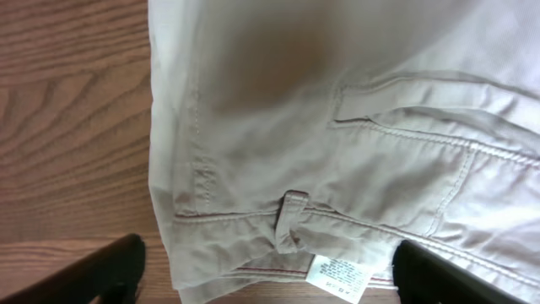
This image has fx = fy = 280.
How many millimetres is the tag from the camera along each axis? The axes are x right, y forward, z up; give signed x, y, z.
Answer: (51, 198, -91)
